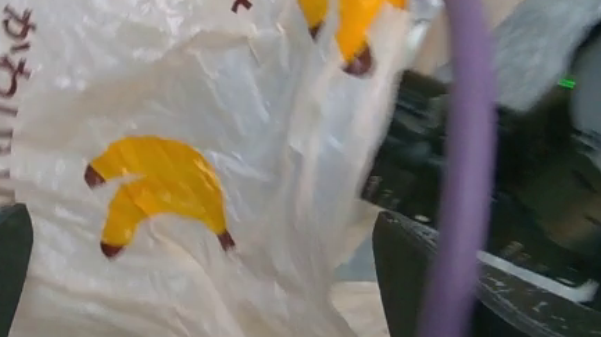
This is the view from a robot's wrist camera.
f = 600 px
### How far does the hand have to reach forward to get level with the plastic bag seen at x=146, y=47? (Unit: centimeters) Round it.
Around 3 cm.

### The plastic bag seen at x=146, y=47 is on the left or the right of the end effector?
Left.

